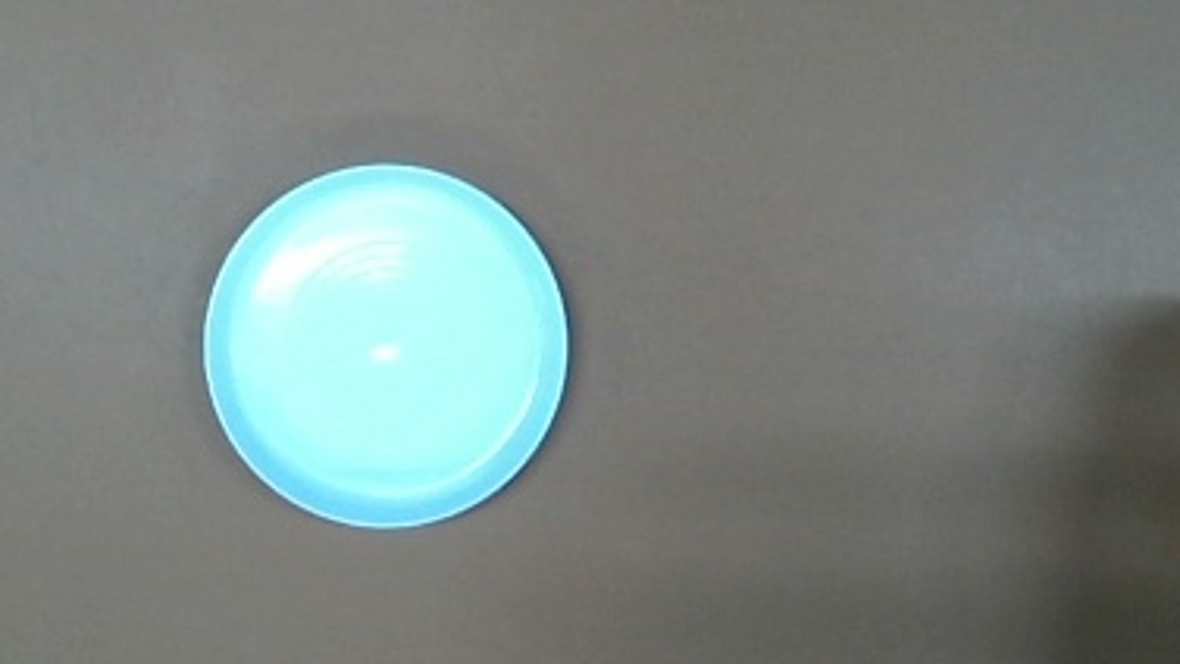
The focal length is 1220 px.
Question: Quick check: width of the round pale blue plate? Report lengths in m. Number only.
Answer: 0.186

Question: The round pale blue plate is how far from the camera? Report lengths in m. Number only.
Answer: 0.630

